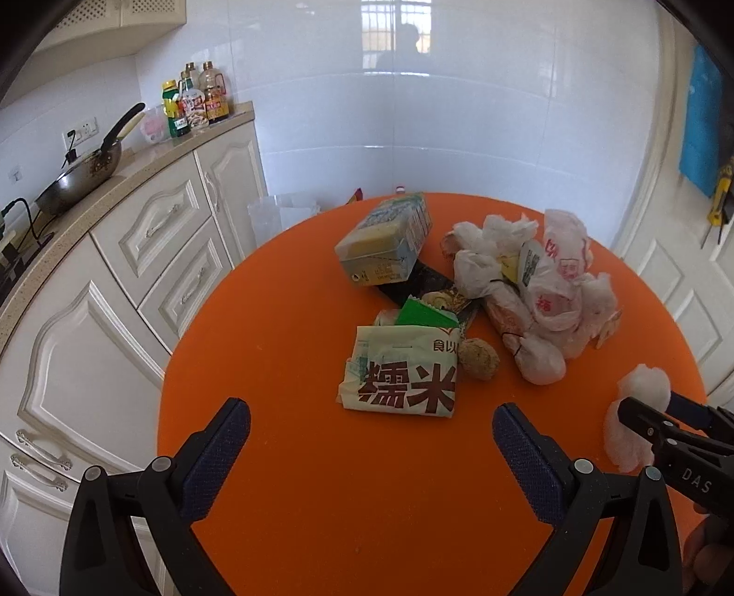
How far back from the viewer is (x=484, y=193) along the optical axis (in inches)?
42.77

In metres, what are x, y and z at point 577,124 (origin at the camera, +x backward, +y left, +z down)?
(-0.776, -0.839, -0.705)

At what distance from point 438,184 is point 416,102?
1.148ft

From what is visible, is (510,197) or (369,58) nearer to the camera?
(369,58)

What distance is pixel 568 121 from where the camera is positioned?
30.73 inches

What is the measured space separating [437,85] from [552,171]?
0.590 meters

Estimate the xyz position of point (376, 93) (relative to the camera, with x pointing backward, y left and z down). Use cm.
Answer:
(-85.0, -3.2, -73.1)

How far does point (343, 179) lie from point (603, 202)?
48.08 inches

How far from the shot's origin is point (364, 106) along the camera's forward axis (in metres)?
0.889

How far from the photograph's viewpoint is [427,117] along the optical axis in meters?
0.897

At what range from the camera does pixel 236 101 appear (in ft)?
2.824

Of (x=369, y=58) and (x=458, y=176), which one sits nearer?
(x=369, y=58)

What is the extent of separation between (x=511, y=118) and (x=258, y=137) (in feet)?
3.233

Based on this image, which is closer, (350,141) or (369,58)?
(369,58)

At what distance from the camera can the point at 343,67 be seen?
783 mm

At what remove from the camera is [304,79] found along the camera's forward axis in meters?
0.817

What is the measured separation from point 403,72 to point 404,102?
0.116 m

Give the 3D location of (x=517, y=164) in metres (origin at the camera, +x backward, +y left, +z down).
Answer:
(-0.968, -0.603, -0.543)

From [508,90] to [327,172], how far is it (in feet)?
2.592

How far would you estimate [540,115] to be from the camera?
802mm

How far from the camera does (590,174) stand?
0.907 meters
